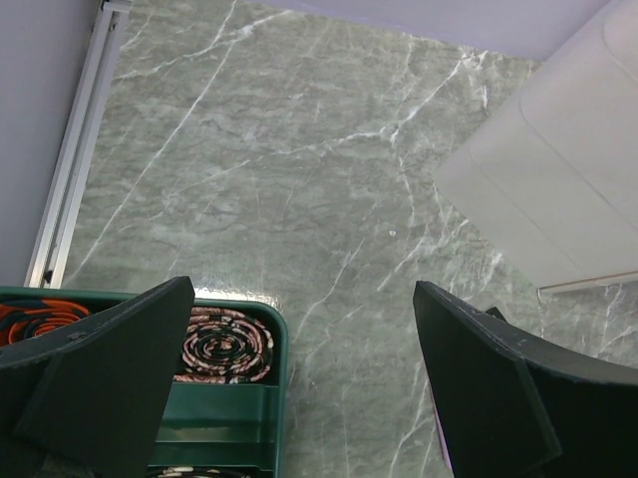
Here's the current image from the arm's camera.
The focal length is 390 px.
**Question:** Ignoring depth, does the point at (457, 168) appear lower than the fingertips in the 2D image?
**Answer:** No.

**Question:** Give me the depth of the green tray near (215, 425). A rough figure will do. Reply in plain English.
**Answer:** From the lens, the green tray is about 35 centimeters away.

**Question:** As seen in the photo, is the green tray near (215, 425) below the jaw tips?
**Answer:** Yes.

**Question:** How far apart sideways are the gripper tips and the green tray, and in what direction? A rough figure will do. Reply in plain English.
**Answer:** Centering the tool tip on the green tray calls for a sideways translation of 9 centimeters to the left.

